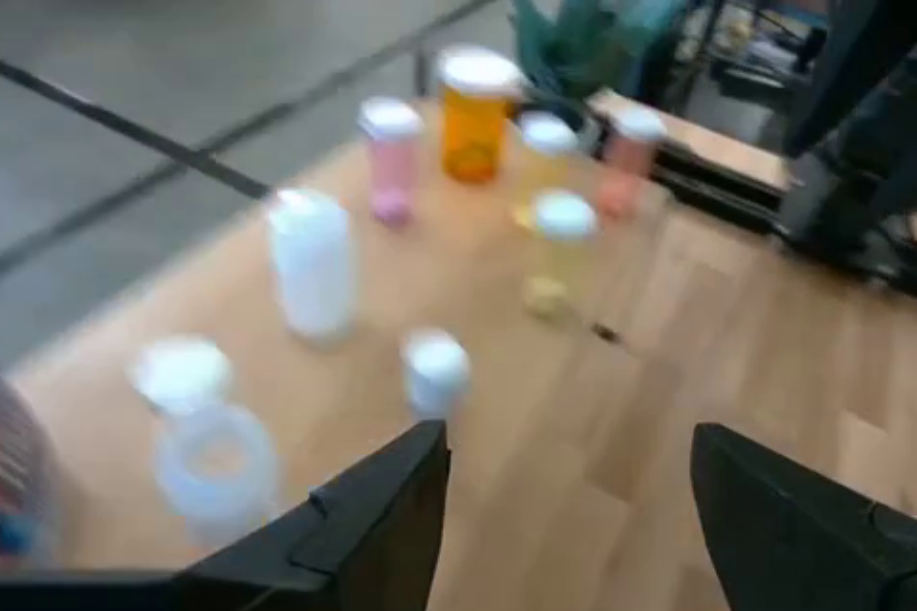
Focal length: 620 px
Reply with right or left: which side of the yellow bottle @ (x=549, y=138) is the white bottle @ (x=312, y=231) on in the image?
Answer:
left
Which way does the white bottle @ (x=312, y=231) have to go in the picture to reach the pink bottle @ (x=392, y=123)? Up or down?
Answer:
up
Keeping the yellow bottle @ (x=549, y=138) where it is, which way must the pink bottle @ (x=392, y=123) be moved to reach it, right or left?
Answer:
right
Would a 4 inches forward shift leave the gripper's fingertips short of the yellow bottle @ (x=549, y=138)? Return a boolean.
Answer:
true
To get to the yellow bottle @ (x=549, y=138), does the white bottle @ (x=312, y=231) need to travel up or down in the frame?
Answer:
up
